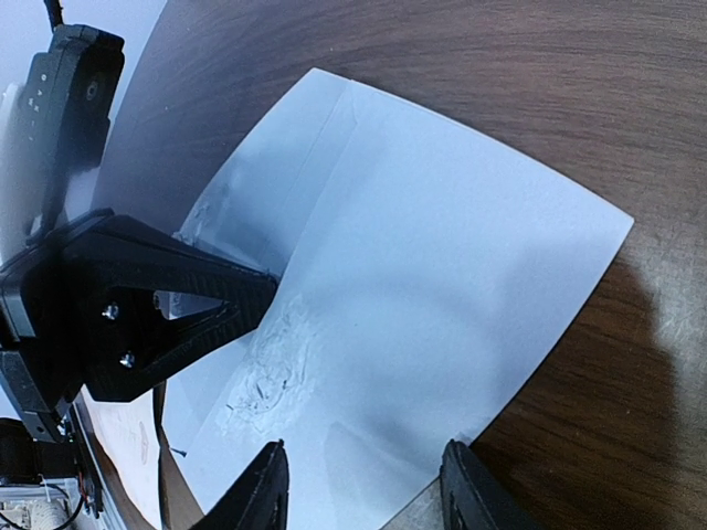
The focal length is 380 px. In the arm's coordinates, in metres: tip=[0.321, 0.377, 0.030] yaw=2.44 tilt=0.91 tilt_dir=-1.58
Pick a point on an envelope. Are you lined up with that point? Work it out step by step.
Envelope: pixel (443, 265)
Spot straight below the gripper: (395, 451)
Offset right in the picture ≈ 0.018 m
Offset up in the picture ≈ 0.055 m
Picture right, in the arm's axes = (cos(yaw), sin(yaw)) = (cos(2.44), sin(2.44)) = (-0.764, 0.645)
Picture up, in the arm's axes = (-sin(yaw), cos(yaw)) = (-0.645, -0.764)
Move = offset right · picture right + offset up · picture up = 0.018 · (-0.764, 0.645) + 0.055 · (-0.645, -0.764) = (-0.049, -0.030) m
New position = tip + move = (0.321, 0.377) + (-0.049, -0.030) = (0.272, 0.347) m
Length of the move = √((-0.049)² + (-0.030)²) = 0.057 m
Lined up (within 0.02 m)? 0.057 ≥ 0.02, so no
